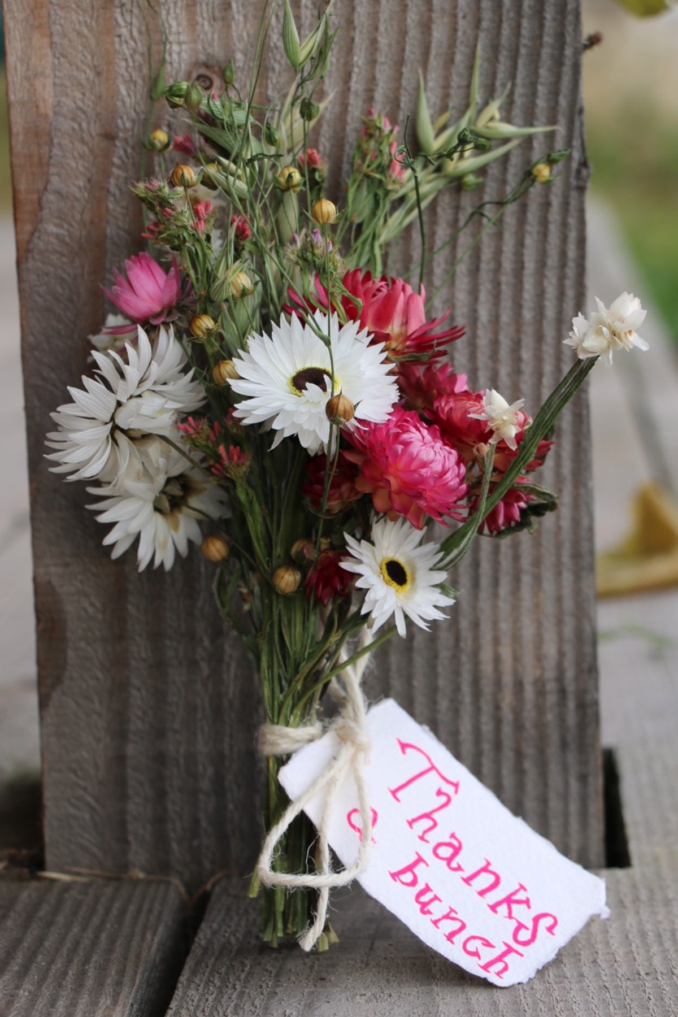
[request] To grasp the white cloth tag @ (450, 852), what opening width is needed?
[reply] about 4.3 cm
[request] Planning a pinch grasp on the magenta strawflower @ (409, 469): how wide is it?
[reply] about 3.3 cm
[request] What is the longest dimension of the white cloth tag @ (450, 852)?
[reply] about 9.0 cm
